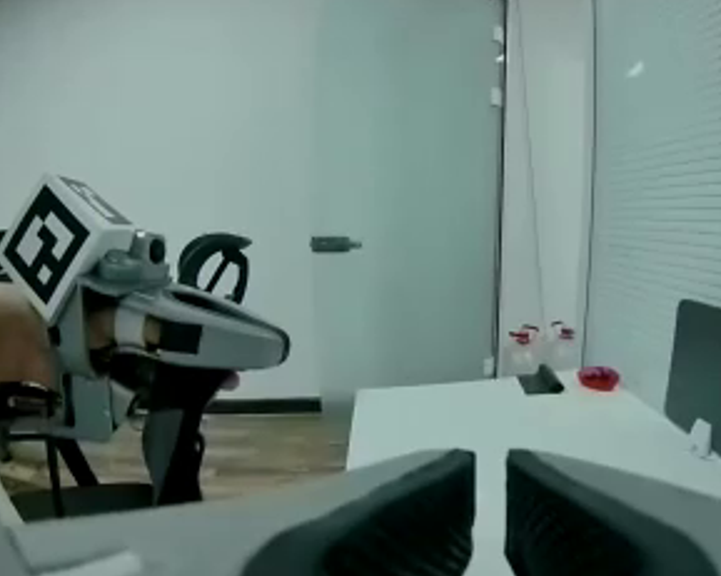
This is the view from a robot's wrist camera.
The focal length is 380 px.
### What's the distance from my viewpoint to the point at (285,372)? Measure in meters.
roughly 2.247m

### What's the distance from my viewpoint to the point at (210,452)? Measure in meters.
roughly 1.995m

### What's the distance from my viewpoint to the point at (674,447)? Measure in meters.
roughly 0.465m

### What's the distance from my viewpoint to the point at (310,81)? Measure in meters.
roughly 1.877m

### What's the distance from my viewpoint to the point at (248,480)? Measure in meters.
roughly 1.751m

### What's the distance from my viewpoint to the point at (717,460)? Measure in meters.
roughly 0.395m

